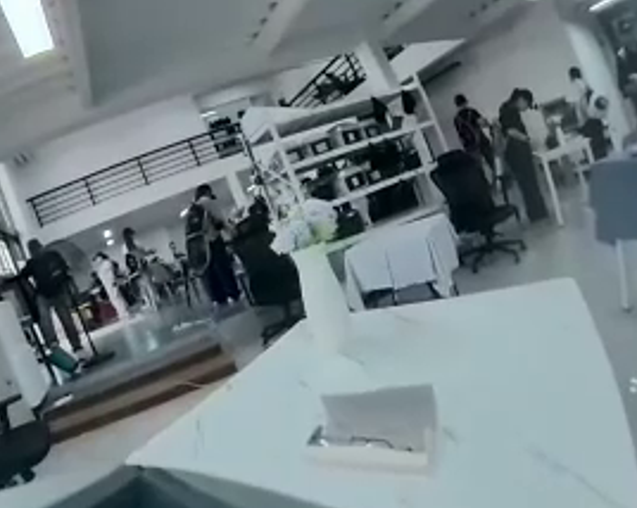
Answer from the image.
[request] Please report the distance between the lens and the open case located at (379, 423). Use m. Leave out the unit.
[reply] 0.48
